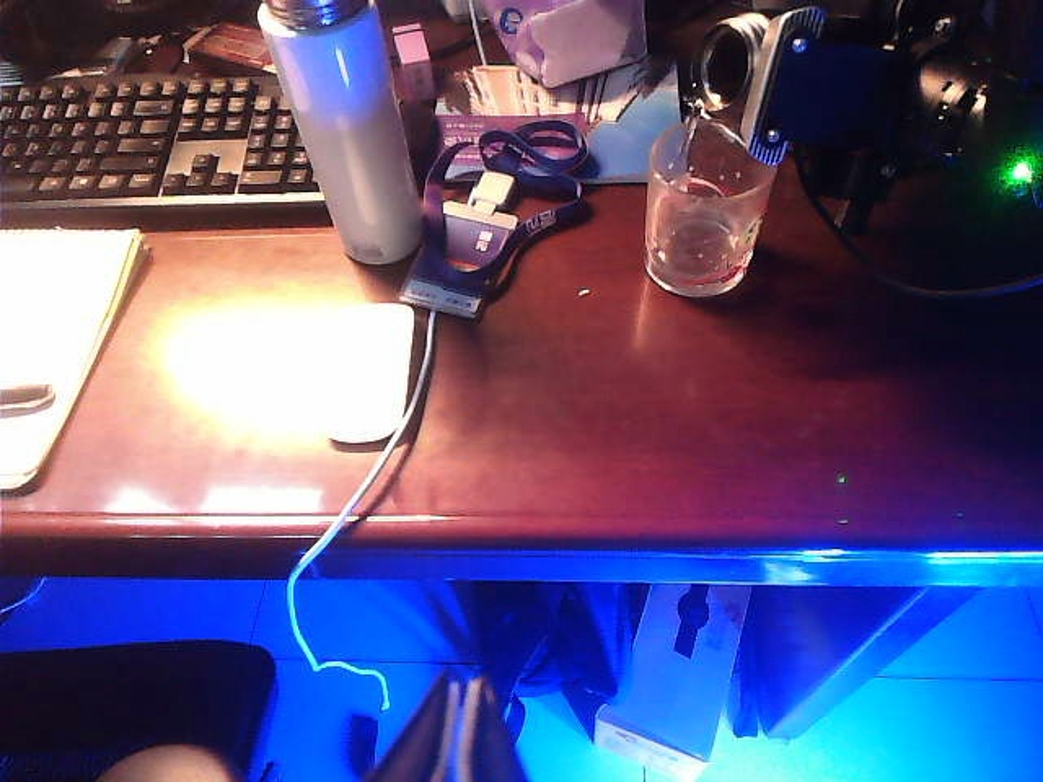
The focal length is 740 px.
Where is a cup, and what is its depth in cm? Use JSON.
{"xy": [704, 175], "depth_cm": 48.7}
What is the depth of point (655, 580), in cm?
44.0
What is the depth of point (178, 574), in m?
0.46
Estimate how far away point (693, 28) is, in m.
0.69
